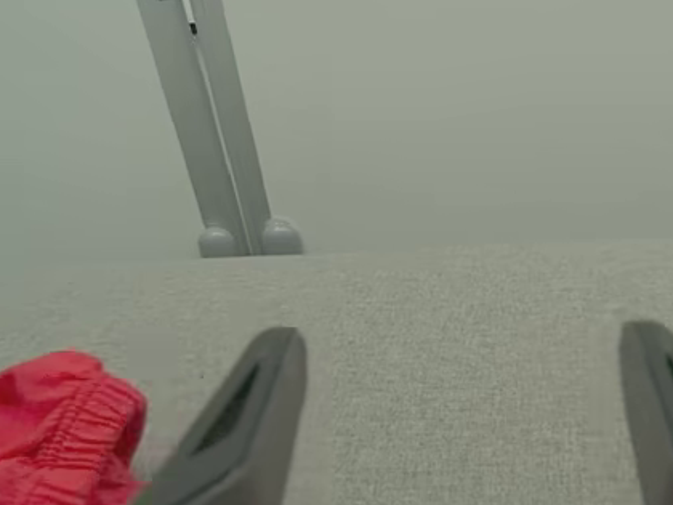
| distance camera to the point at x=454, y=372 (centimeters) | 33 |
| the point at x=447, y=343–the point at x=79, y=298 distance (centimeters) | 22 |
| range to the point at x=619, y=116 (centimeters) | 72 |
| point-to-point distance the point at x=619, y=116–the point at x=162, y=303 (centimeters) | 48 |
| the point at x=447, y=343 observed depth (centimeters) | 35 |
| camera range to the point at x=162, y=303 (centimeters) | 44 |
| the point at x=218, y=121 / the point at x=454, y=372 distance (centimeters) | 53 |
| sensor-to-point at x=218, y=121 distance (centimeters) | 80 |
